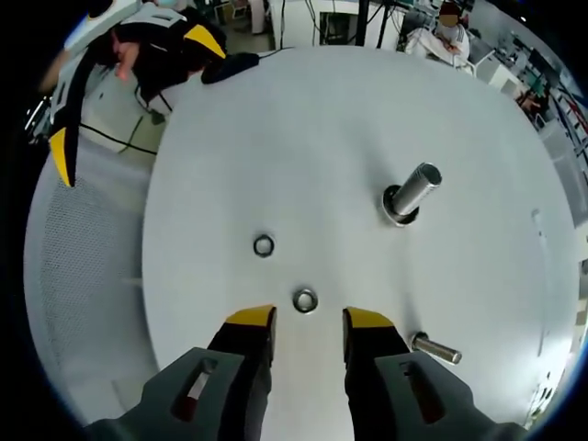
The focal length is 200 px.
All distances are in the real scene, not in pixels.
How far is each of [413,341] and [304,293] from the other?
0.328ft

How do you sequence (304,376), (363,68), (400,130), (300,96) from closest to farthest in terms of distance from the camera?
(304,376)
(400,130)
(300,96)
(363,68)

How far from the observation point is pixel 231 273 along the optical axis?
5.88 inches

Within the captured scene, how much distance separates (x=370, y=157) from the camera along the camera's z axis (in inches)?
6.99

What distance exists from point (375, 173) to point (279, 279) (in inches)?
5.06

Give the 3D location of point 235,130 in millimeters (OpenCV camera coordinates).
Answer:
(-77, -109, 199)

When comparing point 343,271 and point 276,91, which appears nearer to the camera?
point 343,271

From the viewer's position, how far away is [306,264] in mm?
149

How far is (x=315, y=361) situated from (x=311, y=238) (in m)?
0.100

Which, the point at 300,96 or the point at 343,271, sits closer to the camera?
the point at 343,271

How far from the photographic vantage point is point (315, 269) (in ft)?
0.483

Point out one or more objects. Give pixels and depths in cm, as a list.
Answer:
- large bolt [411, 194]: 11.4 cm

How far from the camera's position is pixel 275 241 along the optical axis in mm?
156

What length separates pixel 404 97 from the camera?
0.212m

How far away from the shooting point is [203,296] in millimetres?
144

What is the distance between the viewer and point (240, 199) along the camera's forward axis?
0.170m

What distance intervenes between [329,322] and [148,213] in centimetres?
21.8

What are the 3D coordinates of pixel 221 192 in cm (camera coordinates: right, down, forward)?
(-7.6, -3.0, 17.3)
